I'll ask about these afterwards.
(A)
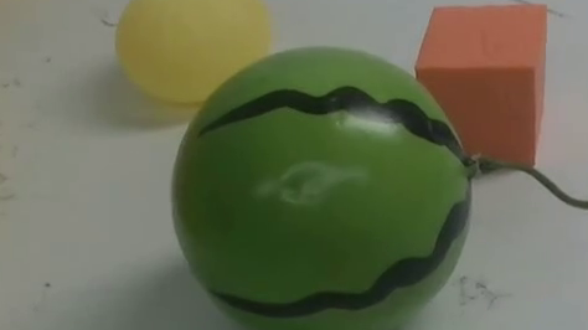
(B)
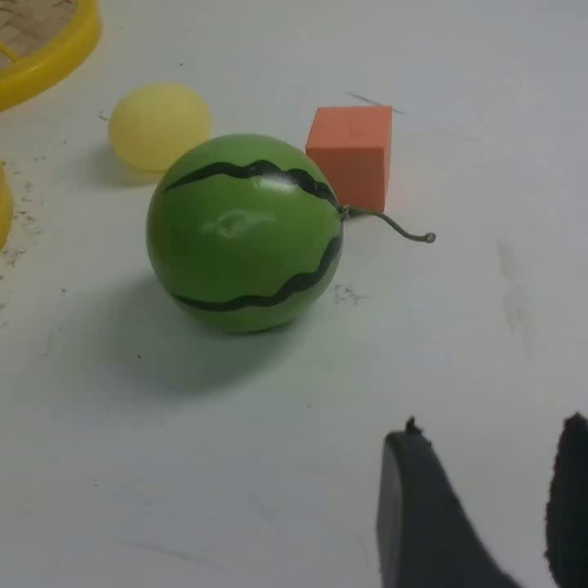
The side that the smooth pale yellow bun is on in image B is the left.
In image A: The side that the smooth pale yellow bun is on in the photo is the left.
